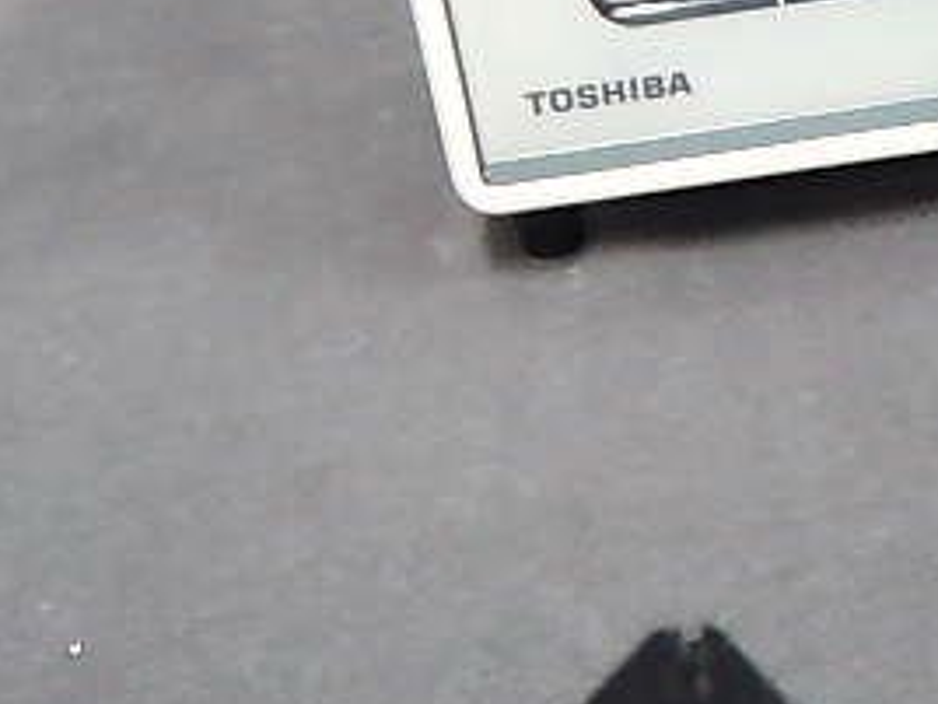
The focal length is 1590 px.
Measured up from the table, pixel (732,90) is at 4.8 centimetres.
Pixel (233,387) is 0.0 centimetres above the table.
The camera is 20.9 centimetres above the table.
